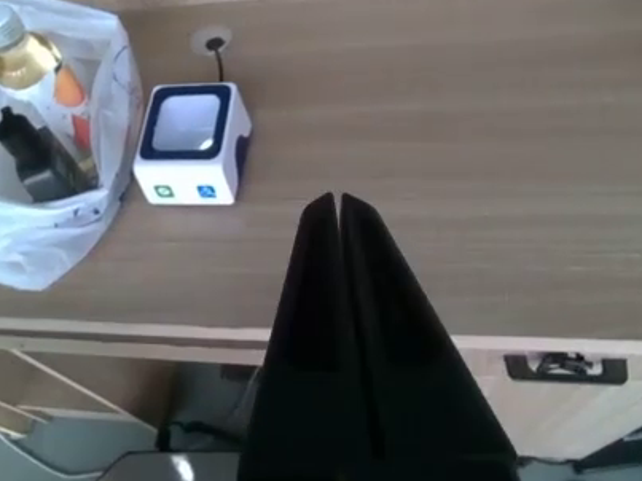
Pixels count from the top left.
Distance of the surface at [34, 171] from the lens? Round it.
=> 18 inches
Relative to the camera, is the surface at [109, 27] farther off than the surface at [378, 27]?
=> no
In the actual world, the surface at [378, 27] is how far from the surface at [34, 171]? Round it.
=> 17 inches
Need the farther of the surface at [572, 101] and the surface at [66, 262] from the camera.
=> the surface at [572, 101]
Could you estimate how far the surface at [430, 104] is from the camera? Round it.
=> 23 inches
